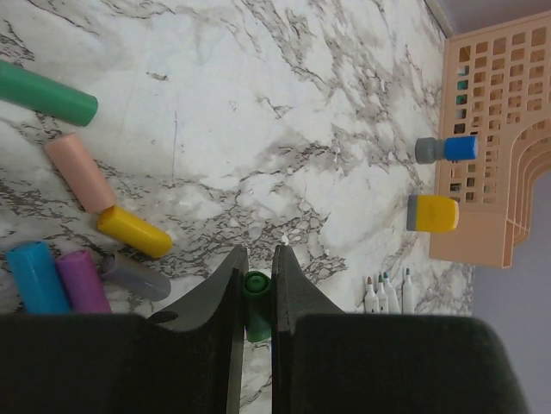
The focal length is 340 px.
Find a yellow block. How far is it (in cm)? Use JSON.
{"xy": [117, 223], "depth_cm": 13.6}
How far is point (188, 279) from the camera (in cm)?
17.5
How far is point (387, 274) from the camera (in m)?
0.350
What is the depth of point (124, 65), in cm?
14.5
